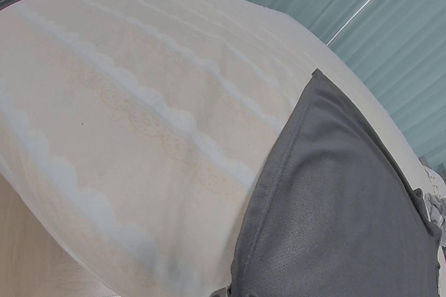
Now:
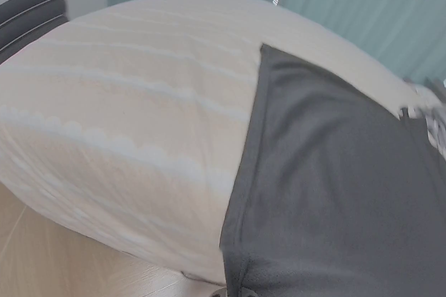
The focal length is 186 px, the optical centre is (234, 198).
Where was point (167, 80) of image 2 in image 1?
[165, 90]
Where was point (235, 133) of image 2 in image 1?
[225, 205]
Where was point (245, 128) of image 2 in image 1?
[243, 199]
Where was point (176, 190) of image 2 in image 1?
[115, 265]
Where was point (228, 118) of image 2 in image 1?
[225, 177]
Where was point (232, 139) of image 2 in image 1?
[217, 215]
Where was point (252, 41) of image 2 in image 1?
[293, 74]
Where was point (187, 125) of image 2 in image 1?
[161, 173]
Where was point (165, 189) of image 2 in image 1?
[102, 257]
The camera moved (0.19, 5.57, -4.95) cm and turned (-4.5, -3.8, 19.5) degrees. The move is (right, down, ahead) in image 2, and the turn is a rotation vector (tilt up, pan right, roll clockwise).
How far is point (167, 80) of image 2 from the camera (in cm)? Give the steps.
In image 1: (165, 90)
Lens distortion: too large to triangulate
Depth by eye ~ 17.2 cm
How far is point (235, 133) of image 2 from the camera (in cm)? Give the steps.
In image 1: (225, 205)
Lens distortion: small
With the camera's turn undone = (225, 205) rotated by (4.5, 3.8, -19.5) degrees = (238, 191)
Disparity in y = 191 - 133 = 58 px
Pixels from centre = 191 - 198 = -7 px
Depth = (focal length * move down - pixels from centre * move ahead) / disparity = (186 * 5.57 - (-7) * (-4.95)) / 58 = (1036.02 - 34.65) / 58 = 1001.37 / 58 = 17.3 cm
